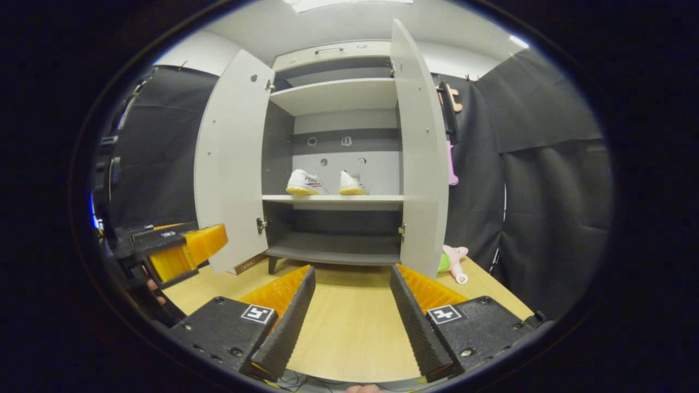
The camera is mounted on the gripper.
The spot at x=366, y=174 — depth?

76.0 cm

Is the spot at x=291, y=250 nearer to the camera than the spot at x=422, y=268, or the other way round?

the spot at x=422, y=268

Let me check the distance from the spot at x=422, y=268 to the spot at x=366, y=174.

56.3 cm

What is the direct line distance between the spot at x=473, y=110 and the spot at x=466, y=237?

97.7 cm

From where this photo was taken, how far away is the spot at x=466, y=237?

92.5 cm

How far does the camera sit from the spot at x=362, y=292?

48.2 cm

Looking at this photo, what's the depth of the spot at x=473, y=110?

81.8 cm

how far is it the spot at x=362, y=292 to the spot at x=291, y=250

28.0 cm

